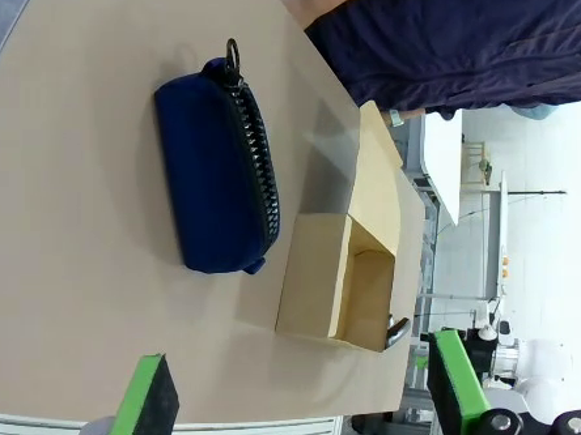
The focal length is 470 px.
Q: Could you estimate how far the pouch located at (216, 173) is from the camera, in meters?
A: around 0.461 meters
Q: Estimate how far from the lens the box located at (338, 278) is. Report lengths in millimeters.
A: around 649 millimeters
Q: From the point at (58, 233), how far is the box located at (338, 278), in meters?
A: around 0.391 meters
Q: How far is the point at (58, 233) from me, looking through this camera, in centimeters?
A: around 37.1 centimeters
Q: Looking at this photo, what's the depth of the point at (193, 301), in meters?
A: around 0.519 meters
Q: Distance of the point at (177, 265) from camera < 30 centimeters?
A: no
